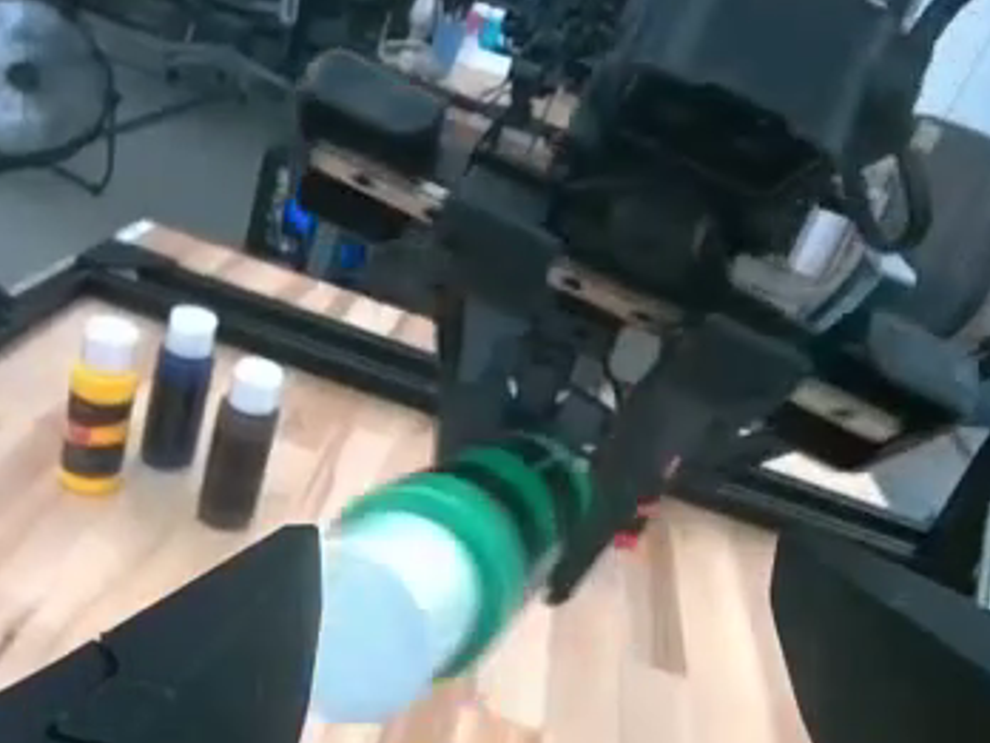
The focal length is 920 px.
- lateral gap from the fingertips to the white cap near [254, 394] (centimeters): left by 14
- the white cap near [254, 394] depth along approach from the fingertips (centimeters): 38
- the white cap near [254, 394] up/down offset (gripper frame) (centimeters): down by 11
